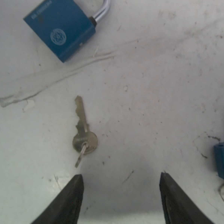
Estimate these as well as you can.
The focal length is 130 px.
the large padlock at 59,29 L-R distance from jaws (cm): 4.1 to the left
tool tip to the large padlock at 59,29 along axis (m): 0.041
